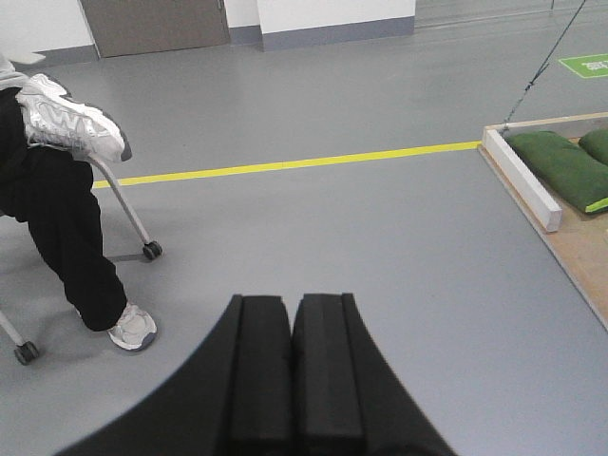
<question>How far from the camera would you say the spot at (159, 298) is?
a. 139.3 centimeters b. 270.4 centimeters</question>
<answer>a.</answer>
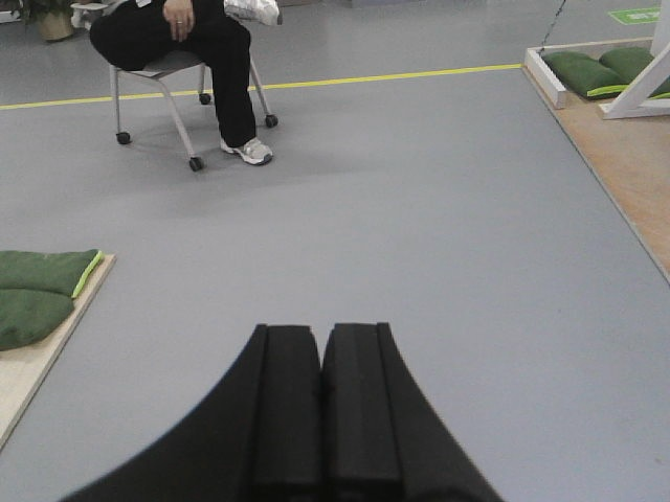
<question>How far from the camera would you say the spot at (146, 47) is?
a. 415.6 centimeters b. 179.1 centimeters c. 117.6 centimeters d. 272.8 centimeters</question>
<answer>b.</answer>
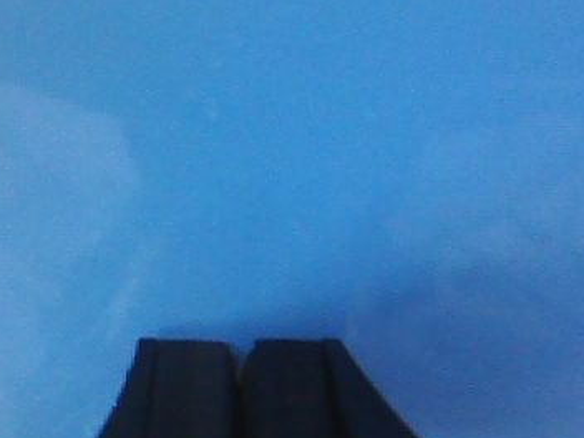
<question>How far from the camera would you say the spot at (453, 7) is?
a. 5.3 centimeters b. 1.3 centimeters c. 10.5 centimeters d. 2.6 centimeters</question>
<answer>c.</answer>
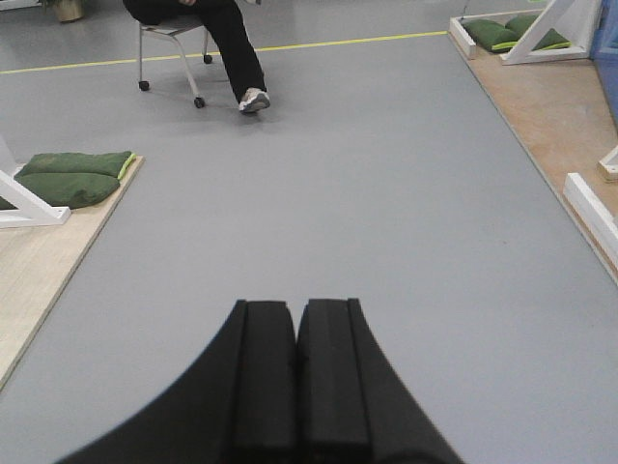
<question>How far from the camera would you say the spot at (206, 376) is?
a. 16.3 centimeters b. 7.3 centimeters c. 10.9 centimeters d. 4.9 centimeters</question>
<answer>c.</answer>
